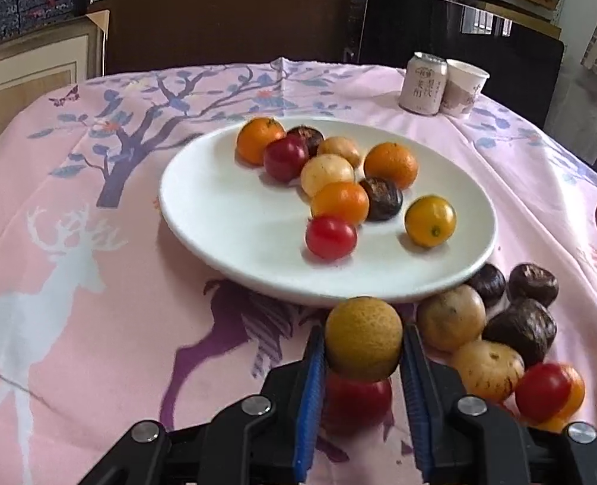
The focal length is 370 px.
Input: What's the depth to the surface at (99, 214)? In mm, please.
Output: roughly 276 millimetres
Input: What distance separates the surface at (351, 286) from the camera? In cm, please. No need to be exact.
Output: roughly 22 centimetres
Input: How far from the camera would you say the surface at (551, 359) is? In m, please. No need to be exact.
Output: roughly 0.19 metres
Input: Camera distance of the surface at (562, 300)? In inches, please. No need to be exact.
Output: roughly 9 inches
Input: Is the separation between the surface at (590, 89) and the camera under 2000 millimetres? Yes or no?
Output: yes
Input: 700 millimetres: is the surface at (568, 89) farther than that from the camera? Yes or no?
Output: yes
